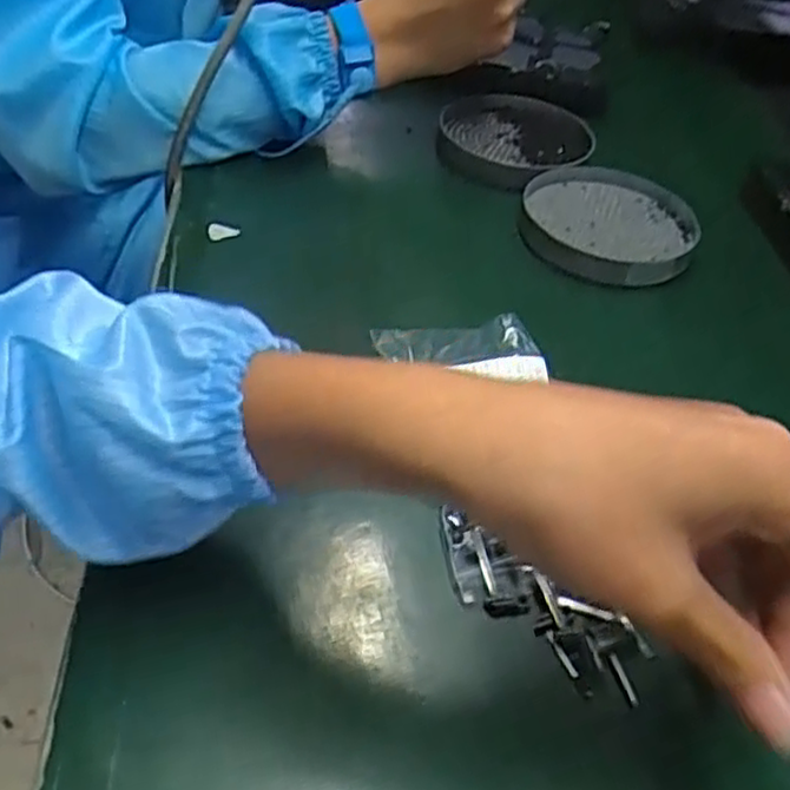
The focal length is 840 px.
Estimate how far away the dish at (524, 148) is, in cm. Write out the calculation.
Edges: (437, 130), (593, 152)
True size ~ 11.7 cm
Size in the image = sqrt((593 - 437)**2 + (152 - 130)**2) = 158 px
Distance from the camera = focal length * true size / size in the image = 840 * 11.7 / 158 = 62.2 cm
